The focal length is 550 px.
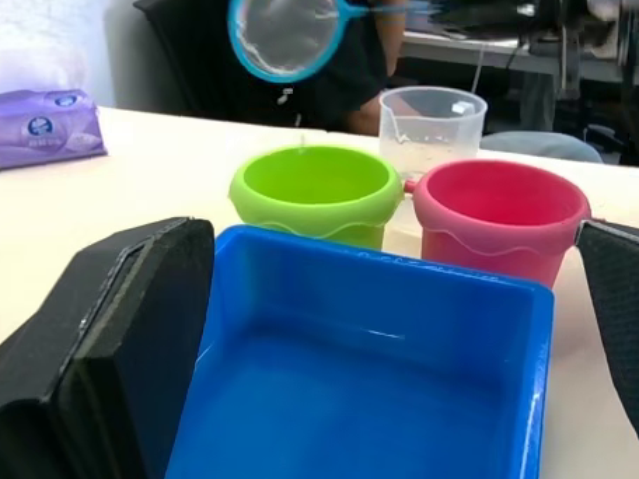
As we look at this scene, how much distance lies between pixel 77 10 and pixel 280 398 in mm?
753

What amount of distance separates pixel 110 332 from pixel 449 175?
367 mm

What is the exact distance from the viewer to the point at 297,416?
28.8 cm

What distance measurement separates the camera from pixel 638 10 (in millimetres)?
287

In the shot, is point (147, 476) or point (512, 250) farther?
point (512, 250)

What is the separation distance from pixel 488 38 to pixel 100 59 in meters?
0.707

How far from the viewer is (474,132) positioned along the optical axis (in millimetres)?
504

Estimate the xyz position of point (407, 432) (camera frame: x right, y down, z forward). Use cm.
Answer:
(4.5, 9.9, 27.5)

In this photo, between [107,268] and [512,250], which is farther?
[512,250]

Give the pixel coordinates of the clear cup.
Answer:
[432,132]

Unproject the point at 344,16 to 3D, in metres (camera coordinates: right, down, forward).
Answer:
(0.015, -0.140, 0.350)

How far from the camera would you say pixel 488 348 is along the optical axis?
0.304 m

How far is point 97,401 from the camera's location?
6.1cm

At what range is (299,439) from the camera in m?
0.274

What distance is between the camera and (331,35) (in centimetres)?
35.3

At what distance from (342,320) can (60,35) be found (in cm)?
69.0

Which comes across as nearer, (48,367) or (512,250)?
(48,367)

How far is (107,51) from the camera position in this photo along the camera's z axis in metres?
0.892
